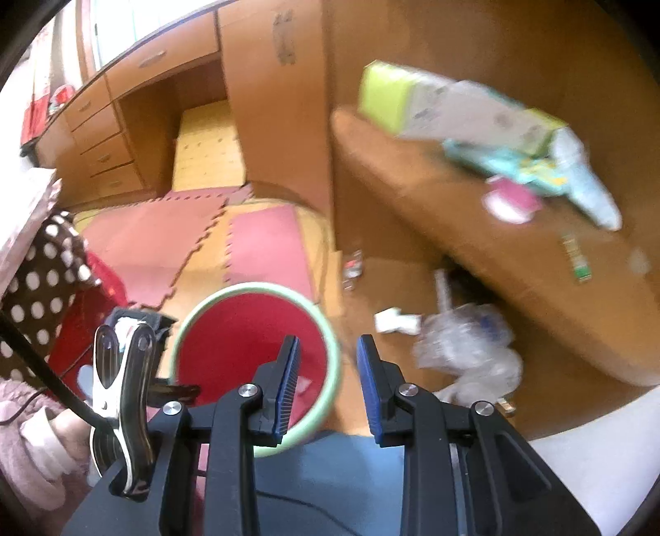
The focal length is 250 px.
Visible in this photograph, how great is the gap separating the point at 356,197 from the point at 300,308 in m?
0.247

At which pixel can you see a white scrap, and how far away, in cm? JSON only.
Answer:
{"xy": [395, 320], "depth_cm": 45.7}

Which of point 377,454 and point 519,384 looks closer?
point 519,384

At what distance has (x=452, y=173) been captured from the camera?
0.189 meters

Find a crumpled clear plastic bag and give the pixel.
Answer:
(467,346)

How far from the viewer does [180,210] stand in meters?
0.969

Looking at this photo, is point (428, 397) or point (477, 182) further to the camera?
point (477, 182)

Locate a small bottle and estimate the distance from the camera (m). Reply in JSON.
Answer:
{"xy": [353, 264], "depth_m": 0.557}

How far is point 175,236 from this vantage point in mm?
862

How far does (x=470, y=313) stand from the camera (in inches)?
16.41

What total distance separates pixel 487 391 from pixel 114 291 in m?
0.784

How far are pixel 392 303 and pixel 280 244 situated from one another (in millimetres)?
449

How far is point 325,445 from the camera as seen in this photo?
1.459 ft

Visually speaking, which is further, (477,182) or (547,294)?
(477,182)

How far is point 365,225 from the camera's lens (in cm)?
52.9

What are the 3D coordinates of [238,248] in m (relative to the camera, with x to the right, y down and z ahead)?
(-0.315, -0.095, 0.811)

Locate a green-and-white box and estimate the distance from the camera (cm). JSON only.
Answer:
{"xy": [453, 106], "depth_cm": 12.5}

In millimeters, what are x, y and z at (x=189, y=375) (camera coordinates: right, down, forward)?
(-226, 156, 335)

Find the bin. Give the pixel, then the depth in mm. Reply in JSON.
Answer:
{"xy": [197, 321], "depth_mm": 358}

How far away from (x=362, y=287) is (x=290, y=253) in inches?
12.89

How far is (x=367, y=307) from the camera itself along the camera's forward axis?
51.3 cm

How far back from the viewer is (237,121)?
0.713 m
